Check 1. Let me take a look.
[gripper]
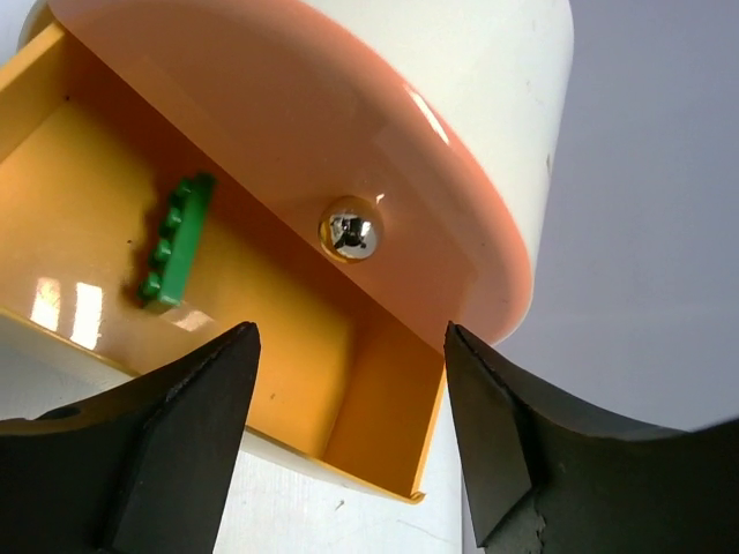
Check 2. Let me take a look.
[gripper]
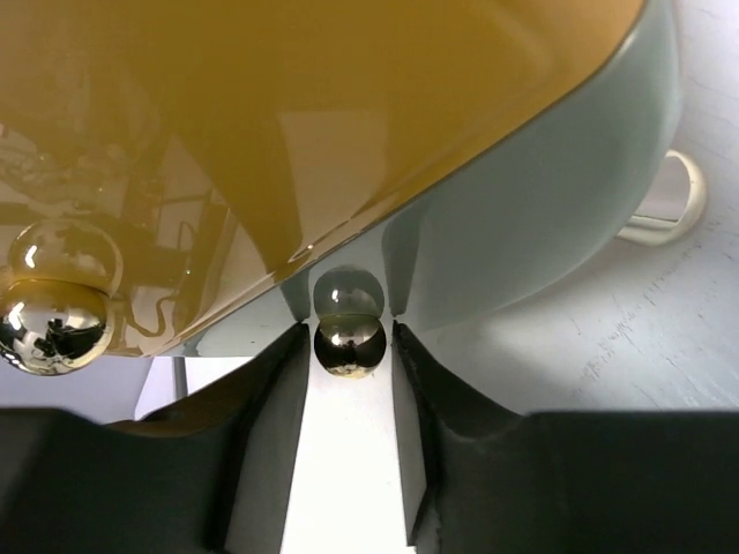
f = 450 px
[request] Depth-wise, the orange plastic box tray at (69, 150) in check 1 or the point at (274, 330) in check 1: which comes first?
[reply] The orange plastic box tray at (69, 150) in check 1.
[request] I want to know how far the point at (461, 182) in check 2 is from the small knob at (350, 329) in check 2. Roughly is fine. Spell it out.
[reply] Three inches.
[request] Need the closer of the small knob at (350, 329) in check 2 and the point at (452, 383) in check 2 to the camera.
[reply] The point at (452, 383) in check 2.
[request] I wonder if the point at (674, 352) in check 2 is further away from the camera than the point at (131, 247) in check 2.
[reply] Yes.
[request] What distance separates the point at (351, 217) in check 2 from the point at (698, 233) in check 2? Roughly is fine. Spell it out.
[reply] Four inches.
